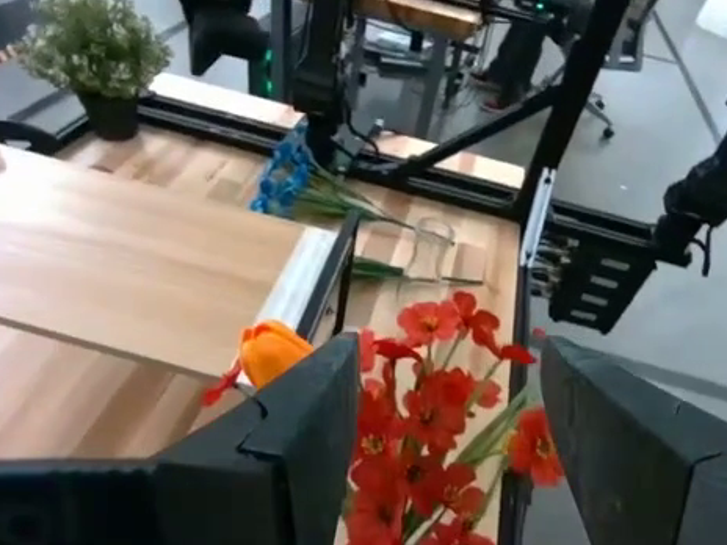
If you stretched a string from the spot at pixel (649, 187) straight to the spot at pixel (372, 454), how long would it be? [m] No need to be exact. Number only.
Answer:
2.67
How far is the spot at pixel (336, 472) to the spot at pixel (704, 254)? [m] No need to be exact. Number only.
Answer:
0.88
Out of the spot at pixel (336, 472) and the spot at pixel (342, 240), which is closer in?
Answer:
spot at pixel (336, 472)
Find the depth of the spot at pixel (372, 454). [m] No need to be exact. Number only.
Answer:
0.24
Let me check the distance from the spot at pixel (342, 240) to the spot at pixel (522, 436). [m] No need to be exact. Number only.
Answer:
0.29
closest to cam between the spot at pixel (522, 436) and the spot at pixel (710, 323)?
Answer:
spot at pixel (522, 436)
